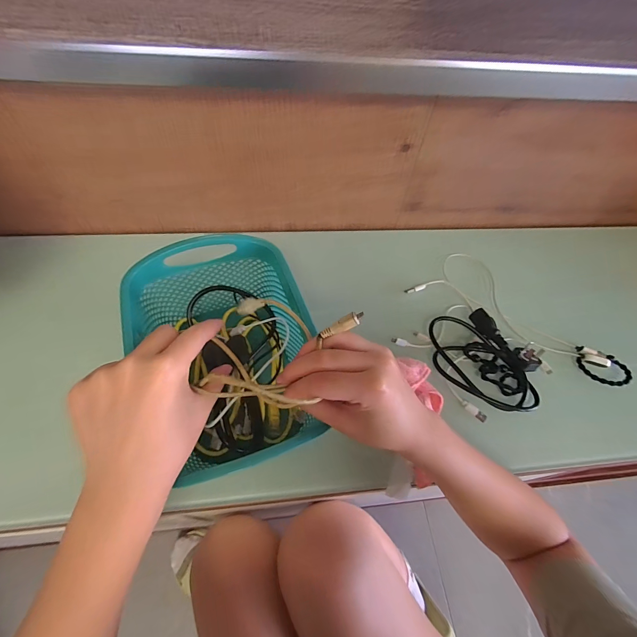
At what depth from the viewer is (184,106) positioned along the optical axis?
400mm

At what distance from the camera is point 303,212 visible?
1.775 ft

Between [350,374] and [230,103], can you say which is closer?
[350,374]

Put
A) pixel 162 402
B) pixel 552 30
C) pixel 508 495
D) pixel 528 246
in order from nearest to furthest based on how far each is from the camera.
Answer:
pixel 162 402, pixel 508 495, pixel 552 30, pixel 528 246

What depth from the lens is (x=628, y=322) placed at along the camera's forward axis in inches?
32.72

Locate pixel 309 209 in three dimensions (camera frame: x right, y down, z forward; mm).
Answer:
(-15, -176, 538)

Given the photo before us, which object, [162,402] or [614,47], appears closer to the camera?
[162,402]

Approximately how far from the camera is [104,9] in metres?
0.306

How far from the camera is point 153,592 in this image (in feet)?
2.188

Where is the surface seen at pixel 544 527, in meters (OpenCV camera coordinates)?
(0.205, 0.190, 0.295)

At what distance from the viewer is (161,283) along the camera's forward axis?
0.384 meters

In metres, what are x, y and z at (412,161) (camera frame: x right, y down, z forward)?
(0.136, -0.228, 0.485)

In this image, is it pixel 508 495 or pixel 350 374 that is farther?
pixel 508 495

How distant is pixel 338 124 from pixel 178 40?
0.196 m

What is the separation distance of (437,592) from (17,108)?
3.584ft

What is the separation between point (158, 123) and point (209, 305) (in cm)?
23.0

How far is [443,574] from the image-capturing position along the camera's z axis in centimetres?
73.0

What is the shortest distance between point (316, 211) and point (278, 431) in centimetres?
35.4

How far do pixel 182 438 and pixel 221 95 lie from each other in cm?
38.7

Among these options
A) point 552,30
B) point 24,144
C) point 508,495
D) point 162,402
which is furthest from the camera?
point 24,144

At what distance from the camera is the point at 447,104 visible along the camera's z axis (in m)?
0.424

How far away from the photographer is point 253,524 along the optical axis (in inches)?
14.87

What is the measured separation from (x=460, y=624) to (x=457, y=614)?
0.054ft
